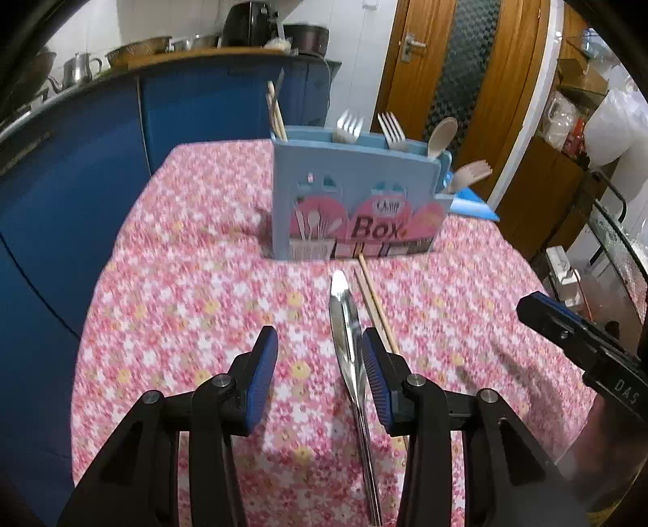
| the pink floral tablecloth seen at (202, 292) camera range | 0.20 m |
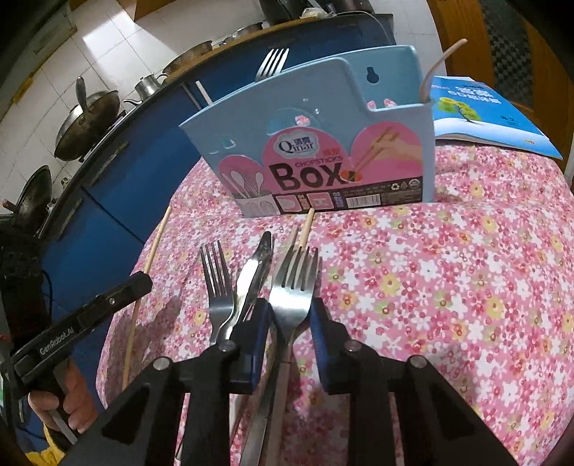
| the pale curved handle seen at (426, 85) camera range | 0.08 m |
